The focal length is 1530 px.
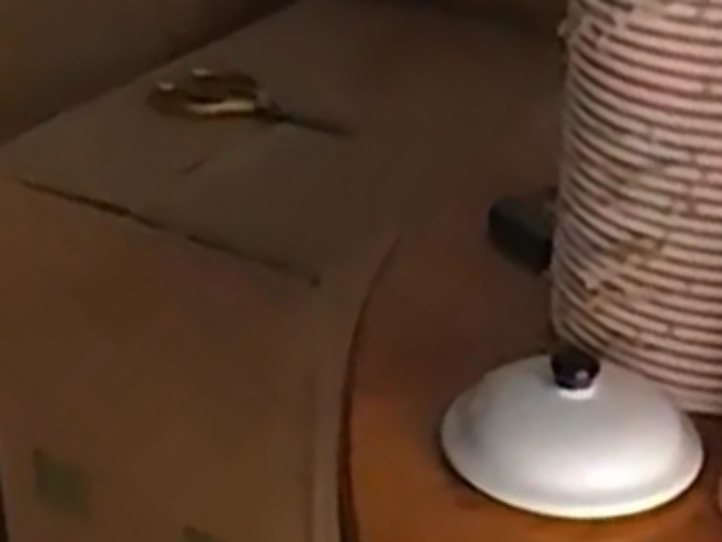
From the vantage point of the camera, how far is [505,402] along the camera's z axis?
26.95 inches

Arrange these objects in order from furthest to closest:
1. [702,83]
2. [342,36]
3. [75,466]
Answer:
[342,36] > [75,466] > [702,83]

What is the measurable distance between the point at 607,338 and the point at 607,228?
0.06 m

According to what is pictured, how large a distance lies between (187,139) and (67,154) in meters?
0.12

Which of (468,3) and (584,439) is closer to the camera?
(584,439)

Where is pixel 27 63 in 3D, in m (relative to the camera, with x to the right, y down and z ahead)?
(-0.400, -0.250, 1.811)

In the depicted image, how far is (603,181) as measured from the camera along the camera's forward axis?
2.279 feet

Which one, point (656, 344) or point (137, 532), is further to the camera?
point (137, 532)

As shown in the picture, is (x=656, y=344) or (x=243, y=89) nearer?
(x=656, y=344)

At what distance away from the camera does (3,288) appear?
1.36 metres

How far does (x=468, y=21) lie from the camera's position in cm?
187.3

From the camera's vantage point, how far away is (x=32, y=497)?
1.48 metres

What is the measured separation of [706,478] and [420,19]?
1227mm

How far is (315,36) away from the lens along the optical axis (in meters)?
1.69

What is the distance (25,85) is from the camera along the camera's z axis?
1830mm

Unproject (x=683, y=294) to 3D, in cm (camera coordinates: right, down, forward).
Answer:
(14.4, 1.1, 69.8)

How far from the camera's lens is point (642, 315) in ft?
2.33

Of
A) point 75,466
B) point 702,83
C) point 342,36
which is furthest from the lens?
point 342,36

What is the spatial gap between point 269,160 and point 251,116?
0.05 metres

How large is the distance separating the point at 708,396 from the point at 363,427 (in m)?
0.16

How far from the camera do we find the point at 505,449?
67.0 centimetres

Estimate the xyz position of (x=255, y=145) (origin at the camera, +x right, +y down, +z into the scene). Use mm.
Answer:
(-97, -115, 1404)

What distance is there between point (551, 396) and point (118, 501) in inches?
33.29
